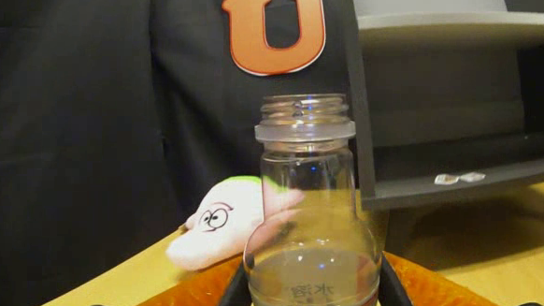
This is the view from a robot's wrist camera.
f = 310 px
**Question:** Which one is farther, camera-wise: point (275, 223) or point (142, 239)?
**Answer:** point (142, 239)

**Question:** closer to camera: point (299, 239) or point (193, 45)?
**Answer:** point (299, 239)

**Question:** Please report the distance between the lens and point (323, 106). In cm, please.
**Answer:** 10.5

